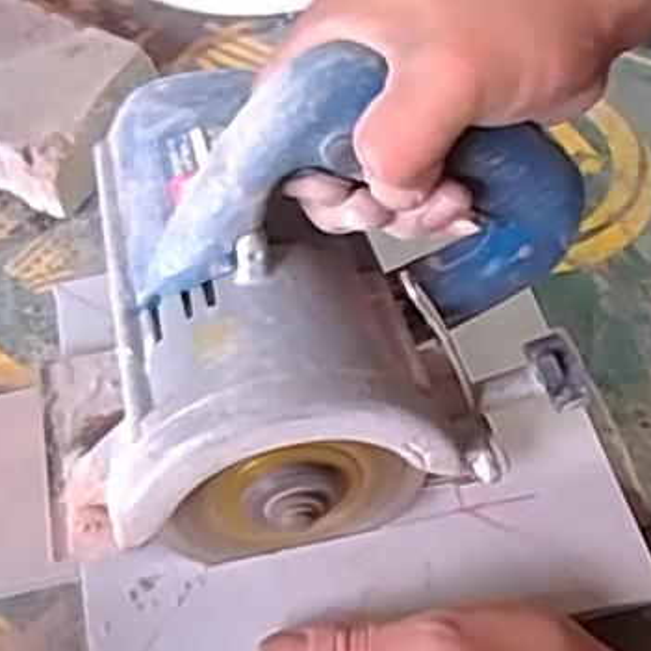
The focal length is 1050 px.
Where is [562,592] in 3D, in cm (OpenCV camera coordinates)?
(8.6, 9.7, 39.8)

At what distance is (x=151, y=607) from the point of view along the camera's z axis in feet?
1.280

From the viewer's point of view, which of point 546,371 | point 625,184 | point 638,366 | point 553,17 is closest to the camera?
point 553,17

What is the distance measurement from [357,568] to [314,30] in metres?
0.197

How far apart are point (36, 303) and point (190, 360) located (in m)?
0.228

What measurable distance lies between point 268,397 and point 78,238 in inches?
11.01

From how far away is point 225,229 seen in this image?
1.125ft

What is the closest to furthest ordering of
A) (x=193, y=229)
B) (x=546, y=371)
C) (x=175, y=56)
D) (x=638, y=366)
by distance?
(x=193, y=229), (x=546, y=371), (x=638, y=366), (x=175, y=56)

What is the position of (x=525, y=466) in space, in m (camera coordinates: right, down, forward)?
(0.077, 0.055, 0.421)

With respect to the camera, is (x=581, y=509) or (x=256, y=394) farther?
(x=581, y=509)

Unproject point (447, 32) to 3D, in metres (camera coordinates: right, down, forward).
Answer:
(0.035, -0.085, 0.305)

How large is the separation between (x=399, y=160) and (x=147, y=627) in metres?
0.196

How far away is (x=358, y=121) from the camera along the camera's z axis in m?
0.321

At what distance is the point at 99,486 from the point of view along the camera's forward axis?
0.360 m

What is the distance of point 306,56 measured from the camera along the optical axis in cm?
32.5

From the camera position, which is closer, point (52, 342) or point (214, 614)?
point (214, 614)

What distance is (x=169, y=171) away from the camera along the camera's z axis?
0.404 metres

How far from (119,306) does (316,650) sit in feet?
0.455

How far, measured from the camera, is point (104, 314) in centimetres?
46.1

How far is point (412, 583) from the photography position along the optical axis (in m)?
0.398

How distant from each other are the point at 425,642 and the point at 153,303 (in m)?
0.148

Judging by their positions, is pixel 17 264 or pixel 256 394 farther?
pixel 17 264

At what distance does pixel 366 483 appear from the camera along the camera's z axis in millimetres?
386
